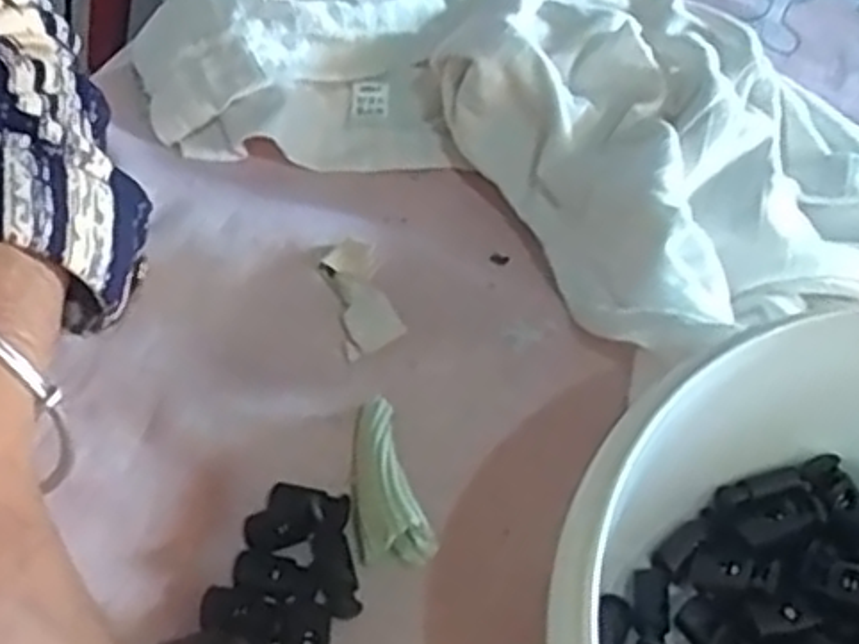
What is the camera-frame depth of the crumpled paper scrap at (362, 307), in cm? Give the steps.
Opposite edges: (332, 245), (379, 350)
Actual span parallel to the image plane ≈ 3.4 cm
Span in pixels = sqrt((379 - 332)^2 + (350 - 245)^2) = 115 px
Focal length ≈ 1030 px
Distance = focal length * actual span / span in pixels = 1030 * 3.4 / 115 = 30.5 cm
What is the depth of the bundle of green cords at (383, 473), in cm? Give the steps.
Opposite edges: (367, 401), (421, 564)
Actual span parallel to the image plane ≈ 4.5 cm
Span in pixels = sqrt((421 - 367)^2 + (564 - 401)^2) = 172 px
Distance = focal length * actual span / span in pixels = 1030 * 4.5 / 172 = 26.9 cm
